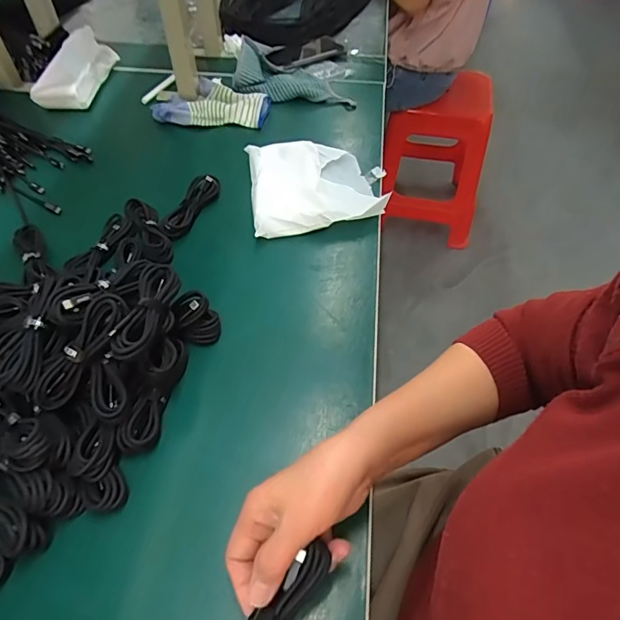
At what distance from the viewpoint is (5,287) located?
0.48 metres

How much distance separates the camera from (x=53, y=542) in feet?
1.15

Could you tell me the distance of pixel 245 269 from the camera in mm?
535

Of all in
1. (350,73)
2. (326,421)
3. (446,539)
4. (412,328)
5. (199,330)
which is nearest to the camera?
(446,539)

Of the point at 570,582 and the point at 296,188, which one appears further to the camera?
the point at 296,188

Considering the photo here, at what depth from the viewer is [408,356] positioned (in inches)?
57.94

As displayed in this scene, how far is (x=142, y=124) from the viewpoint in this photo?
73.3 cm

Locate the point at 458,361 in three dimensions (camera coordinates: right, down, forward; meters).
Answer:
(0.127, 0.044, 0.380)

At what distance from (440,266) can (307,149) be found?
1.18m

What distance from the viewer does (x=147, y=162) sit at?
74.1 centimetres

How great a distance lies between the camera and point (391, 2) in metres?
1.04

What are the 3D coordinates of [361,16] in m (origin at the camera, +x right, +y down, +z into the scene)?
(0.112, -0.634, 0.963)

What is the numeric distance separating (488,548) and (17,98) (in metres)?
0.93

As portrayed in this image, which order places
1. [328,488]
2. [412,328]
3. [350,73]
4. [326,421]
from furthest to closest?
[412,328], [350,73], [326,421], [328,488]

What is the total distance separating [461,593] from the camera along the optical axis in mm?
227

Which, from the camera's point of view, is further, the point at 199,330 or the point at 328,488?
the point at 199,330

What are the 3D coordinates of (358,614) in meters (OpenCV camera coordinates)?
(0.036, 0.223, 0.326)

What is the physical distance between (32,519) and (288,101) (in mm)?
687

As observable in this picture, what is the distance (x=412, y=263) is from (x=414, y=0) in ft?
2.82

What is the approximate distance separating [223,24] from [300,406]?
0.84 m

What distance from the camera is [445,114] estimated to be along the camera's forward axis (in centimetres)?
140.5

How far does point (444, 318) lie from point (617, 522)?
1359 millimetres
